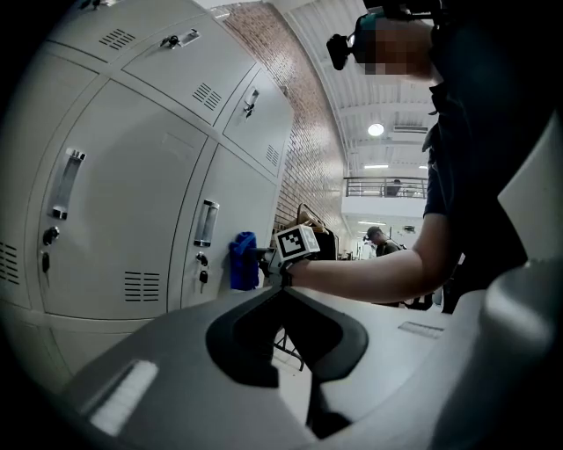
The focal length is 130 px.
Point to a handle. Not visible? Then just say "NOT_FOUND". 204,222
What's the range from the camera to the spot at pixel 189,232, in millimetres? Approximately 250 mm.
